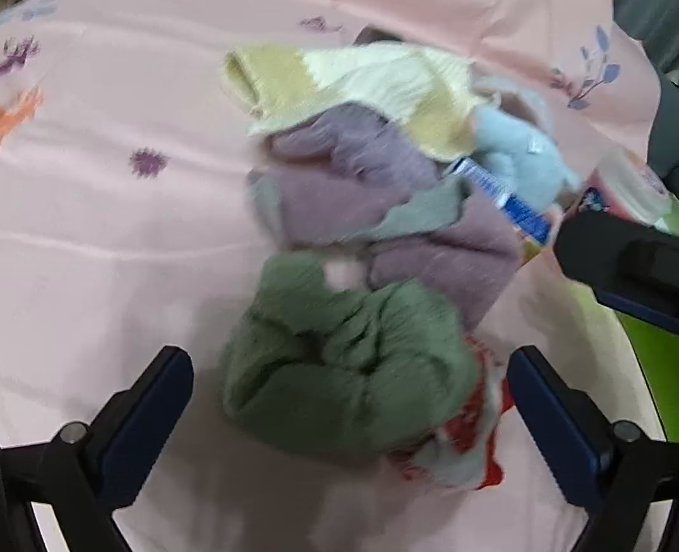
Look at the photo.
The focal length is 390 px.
camera depth of the red-and-white packet at <465, 449> (millimeters) ... 131
the green cloth at <347, 371>/the blue plush at <521, 159> closer to camera ... green cloth
camera depth of the pink sheet at <69, 218> (millimeters) ... 162
